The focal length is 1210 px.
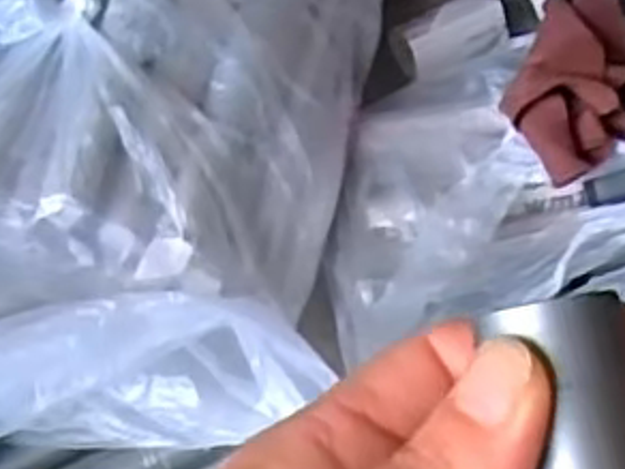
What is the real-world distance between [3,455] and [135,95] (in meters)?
0.22

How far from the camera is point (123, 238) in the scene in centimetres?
64.8

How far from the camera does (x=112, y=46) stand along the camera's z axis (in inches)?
26.24

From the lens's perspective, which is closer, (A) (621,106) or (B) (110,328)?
(B) (110,328)

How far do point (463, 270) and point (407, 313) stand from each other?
0.132 ft

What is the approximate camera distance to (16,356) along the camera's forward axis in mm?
588

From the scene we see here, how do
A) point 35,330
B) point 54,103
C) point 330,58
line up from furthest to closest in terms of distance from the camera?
point 330,58
point 54,103
point 35,330

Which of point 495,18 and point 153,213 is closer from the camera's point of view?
point 153,213

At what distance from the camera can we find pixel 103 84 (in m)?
0.65

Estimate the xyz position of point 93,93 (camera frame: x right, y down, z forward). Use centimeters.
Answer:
(-12.0, -7.7, 65.3)

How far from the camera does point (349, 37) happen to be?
750 mm

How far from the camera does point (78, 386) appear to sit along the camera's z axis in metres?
0.62

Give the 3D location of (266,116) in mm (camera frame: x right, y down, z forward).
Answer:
(-27, -68, 695)

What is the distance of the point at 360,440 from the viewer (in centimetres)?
21.7

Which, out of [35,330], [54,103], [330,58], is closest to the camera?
[35,330]

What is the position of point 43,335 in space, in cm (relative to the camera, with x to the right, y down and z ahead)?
(-13.3, 5.0, 59.3)

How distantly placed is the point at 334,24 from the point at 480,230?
158mm

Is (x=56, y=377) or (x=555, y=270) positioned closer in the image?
(x=56, y=377)

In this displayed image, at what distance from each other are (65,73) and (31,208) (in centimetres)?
8.1

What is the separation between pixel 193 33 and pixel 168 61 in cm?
2.3

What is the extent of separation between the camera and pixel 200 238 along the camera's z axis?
2.153 feet

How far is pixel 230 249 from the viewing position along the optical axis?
66.6cm

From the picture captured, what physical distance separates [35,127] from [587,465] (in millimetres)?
504
